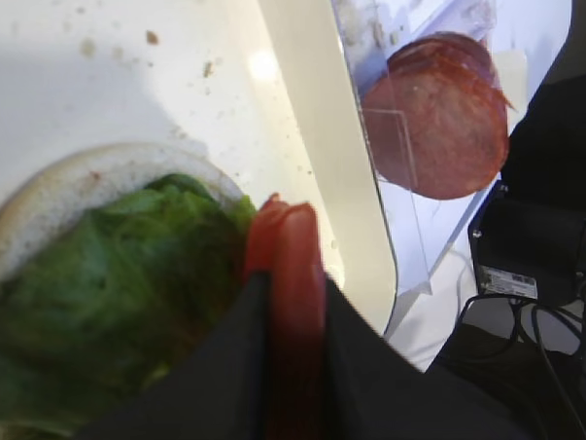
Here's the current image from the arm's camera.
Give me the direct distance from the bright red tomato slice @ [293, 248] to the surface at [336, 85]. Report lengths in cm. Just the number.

9.4

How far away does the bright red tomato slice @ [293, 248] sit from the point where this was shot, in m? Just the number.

0.099

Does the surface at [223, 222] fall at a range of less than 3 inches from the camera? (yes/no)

no

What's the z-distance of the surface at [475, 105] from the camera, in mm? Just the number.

176

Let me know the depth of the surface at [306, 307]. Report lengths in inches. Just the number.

3.7

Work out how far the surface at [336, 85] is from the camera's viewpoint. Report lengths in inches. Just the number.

6.8

